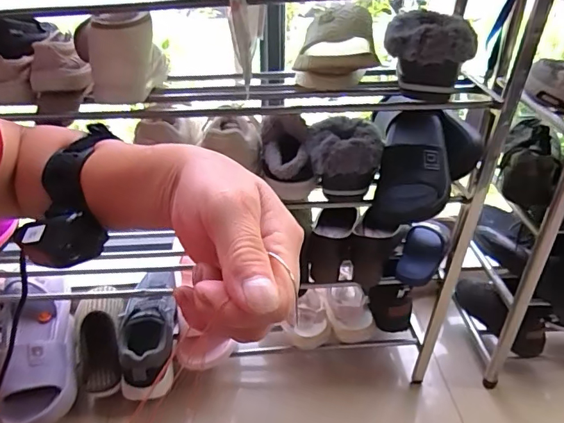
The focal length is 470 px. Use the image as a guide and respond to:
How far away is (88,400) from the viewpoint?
793 mm

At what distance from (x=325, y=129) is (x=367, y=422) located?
524 mm

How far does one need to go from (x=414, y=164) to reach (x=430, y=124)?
13.5 cm

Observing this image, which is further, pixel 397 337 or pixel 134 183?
pixel 397 337

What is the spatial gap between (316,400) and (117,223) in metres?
0.672

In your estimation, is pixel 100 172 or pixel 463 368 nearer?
pixel 100 172

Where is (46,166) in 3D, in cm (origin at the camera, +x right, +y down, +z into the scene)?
(-16.9, -3.2, 33.5)

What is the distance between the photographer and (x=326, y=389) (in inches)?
34.60

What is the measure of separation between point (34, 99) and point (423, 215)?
54.6 centimetres

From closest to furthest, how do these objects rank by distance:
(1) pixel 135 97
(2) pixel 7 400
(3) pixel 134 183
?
1. (3) pixel 134 183
2. (1) pixel 135 97
3. (2) pixel 7 400

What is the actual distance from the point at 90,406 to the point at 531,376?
806 mm

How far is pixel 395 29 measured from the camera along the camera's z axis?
633 mm

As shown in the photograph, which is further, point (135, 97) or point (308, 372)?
point (308, 372)

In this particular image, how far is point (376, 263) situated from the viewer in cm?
75.8

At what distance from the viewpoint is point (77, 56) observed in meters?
0.611

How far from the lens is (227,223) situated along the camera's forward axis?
0.687 ft

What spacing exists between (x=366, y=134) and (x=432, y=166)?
105 mm

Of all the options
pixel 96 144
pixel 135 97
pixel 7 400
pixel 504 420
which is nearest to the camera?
pixel 96 144

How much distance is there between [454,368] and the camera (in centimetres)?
91.1

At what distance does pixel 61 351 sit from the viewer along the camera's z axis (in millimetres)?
802

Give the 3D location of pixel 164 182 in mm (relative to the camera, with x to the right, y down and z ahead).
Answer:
(-70, -17, 278)

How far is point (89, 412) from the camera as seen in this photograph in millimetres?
813

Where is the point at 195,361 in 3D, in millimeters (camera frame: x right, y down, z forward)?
(-153, 267, 829)
